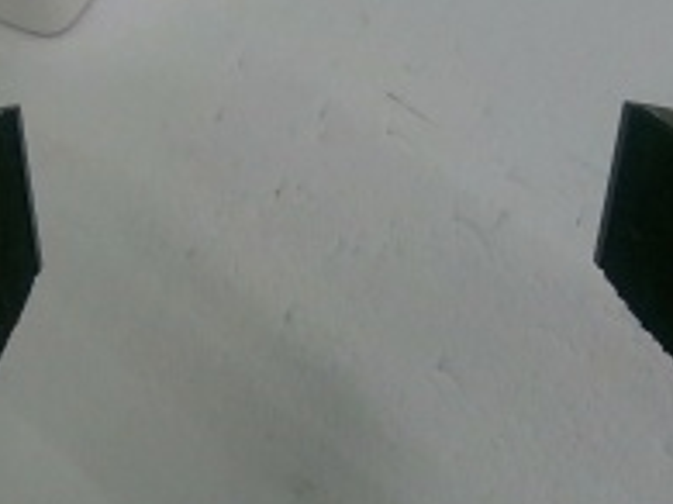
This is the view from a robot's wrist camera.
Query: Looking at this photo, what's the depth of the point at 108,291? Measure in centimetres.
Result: 18.1 centimetres
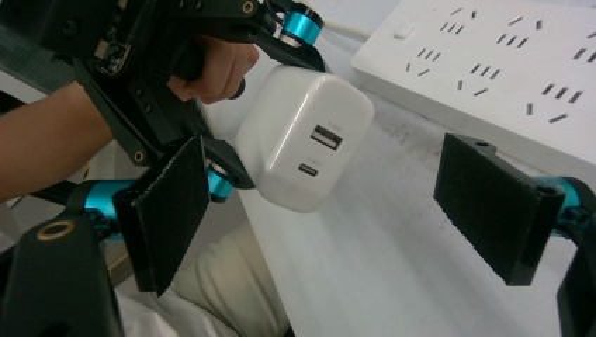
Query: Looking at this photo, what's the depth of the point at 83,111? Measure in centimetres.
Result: 27.8 centimetres
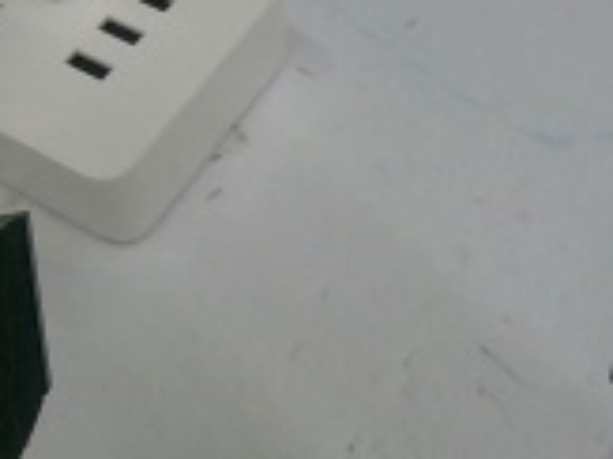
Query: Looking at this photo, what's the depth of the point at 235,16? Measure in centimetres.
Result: 22.5 centimetres
